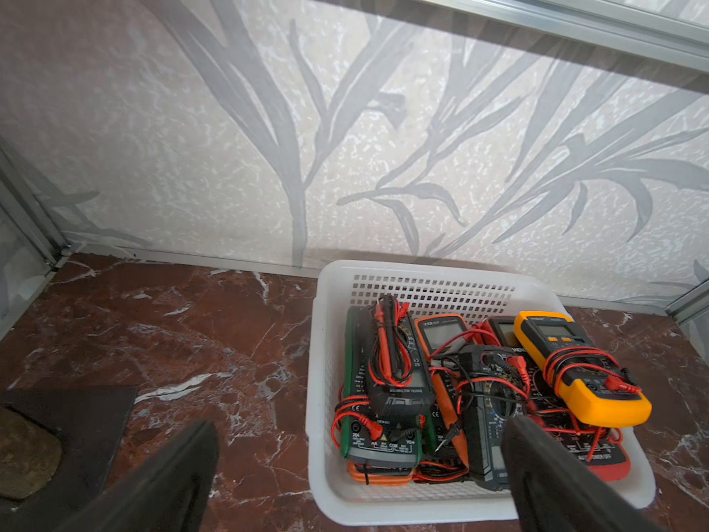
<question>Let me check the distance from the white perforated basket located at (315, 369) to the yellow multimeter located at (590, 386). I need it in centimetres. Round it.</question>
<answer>approximately 27 cm</answer>
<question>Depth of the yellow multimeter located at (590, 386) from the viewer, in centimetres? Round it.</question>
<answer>approximately 28 cm</answer>
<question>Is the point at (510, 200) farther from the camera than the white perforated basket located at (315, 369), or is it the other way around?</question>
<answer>the point at (510, 200)</answer>
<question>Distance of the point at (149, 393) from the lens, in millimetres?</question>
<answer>approximately 366 mm</answer>
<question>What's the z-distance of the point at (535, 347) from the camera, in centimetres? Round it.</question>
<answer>approximately 35 cm</answer>
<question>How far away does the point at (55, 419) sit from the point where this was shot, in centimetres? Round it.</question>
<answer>approximately 33 cm</answer>
